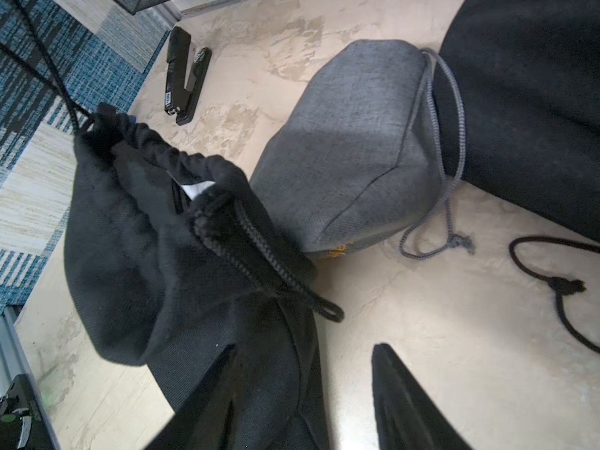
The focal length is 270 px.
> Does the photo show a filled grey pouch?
Yes
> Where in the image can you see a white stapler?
I'd need a view that shows the white stapler, and this one doesn't.
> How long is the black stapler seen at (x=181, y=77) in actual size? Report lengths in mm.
close to 156mm
